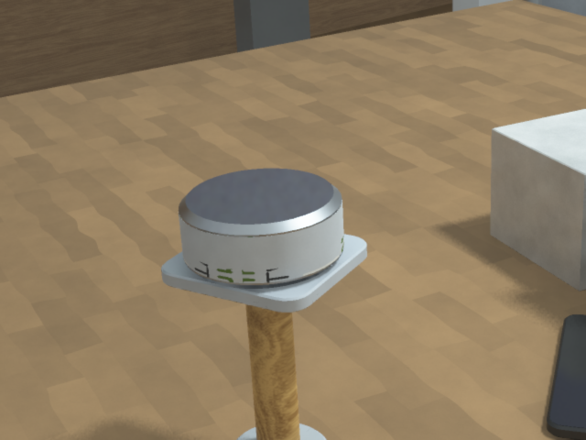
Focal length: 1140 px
In this image, the depth of the point at (295, 403) is roughly 637 mm.
From the viewpoint of this photo, the can seen at (262, 227) is 555 mm away.
The difference in camera distance, the point at (556, 193) minus the point at (531, 387), is 114 mm.
